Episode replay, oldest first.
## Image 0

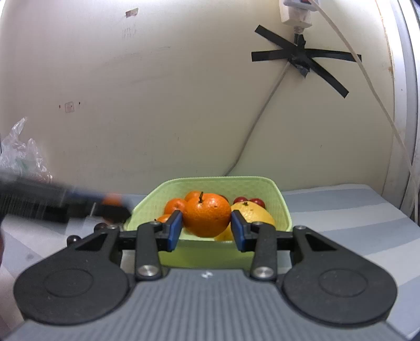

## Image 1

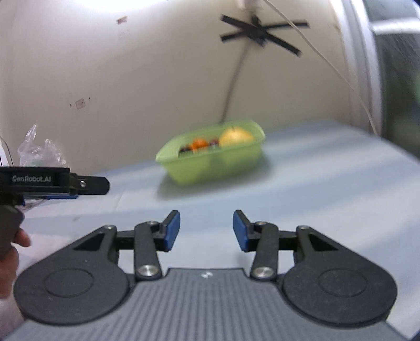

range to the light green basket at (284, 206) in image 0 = 194 millimetres
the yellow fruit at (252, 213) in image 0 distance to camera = 176 millimetres
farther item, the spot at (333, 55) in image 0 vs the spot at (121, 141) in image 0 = The spot at (121, 141) in image 0
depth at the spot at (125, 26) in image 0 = 292 millimetres
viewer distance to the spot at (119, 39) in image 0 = 302 millimetres
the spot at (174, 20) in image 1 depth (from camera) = 360 millimetres
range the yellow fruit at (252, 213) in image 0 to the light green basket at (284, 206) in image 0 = 44 millimetres
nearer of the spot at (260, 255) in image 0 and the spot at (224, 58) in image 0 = The spot at (260, 255) in image 0
